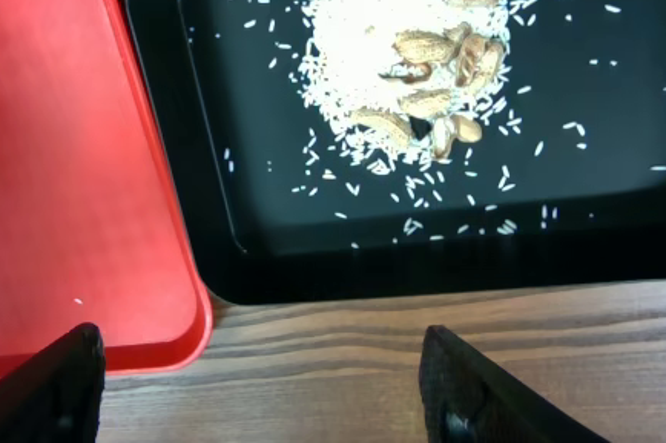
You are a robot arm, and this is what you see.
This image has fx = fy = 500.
**How far does the black tray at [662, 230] sit to either side of the jaws?**
Right: 19.6 cm.

**What is the depth gap between the gripper fingertips and the black tray, along the approach direction only?**
Approximately 13.6 cm.

